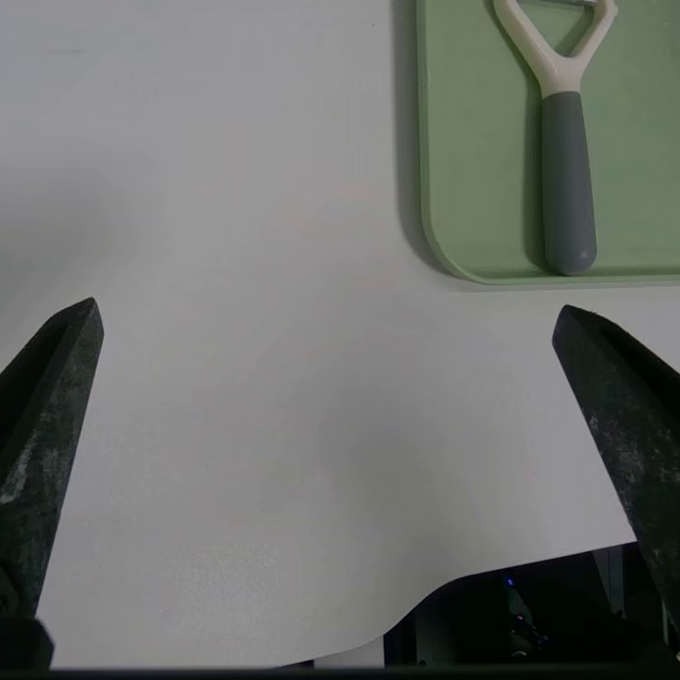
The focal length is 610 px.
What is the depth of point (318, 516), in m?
0.270
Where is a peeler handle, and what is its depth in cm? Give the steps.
Pixel: (569, 220)
Edge pixels: (561, 91), (571, 273)
Apparent span = √((571 − 561)² + (273 − 91)²) = 182 px
Real span ≈ 8.5 cm
Depth = focal length × real span / apparent span = 610 × 8.5 / 182 = 28.5 cm
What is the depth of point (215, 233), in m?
0.252
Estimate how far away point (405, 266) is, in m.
0.279
